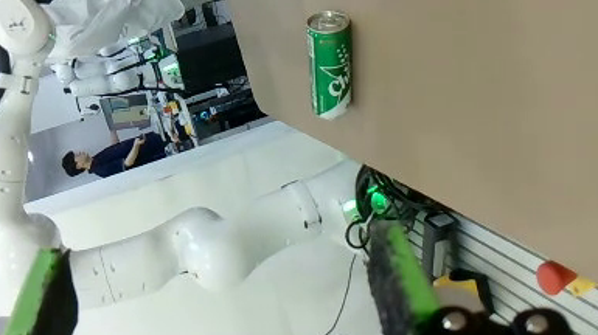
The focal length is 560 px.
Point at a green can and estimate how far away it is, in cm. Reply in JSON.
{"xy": [330, 62], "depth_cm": 66.7}
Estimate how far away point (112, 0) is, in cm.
195.7
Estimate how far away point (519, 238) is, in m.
0.454
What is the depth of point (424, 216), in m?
0.837
